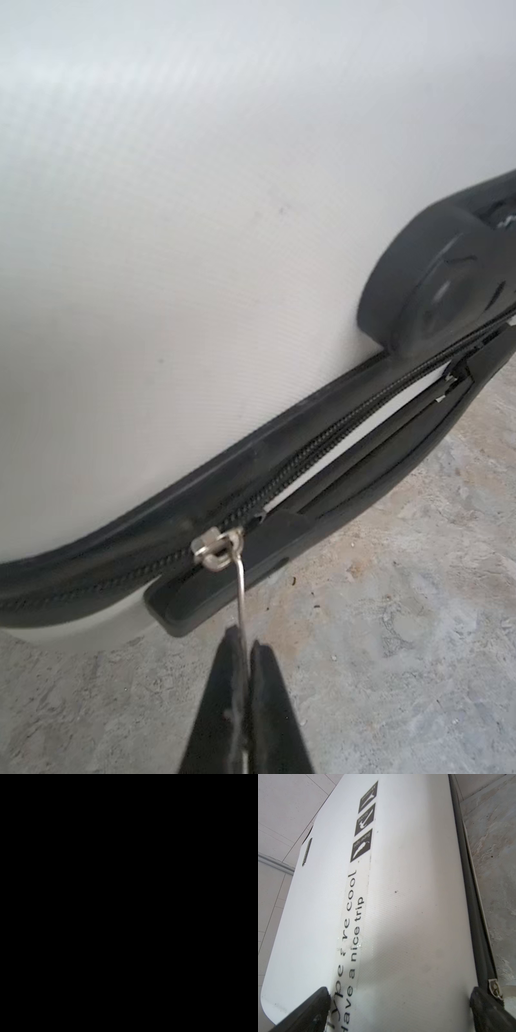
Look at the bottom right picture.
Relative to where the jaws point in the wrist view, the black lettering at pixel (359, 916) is 0.041 m up.
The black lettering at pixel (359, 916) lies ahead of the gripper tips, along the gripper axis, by 0.026 m.
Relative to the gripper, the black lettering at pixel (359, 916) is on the left.
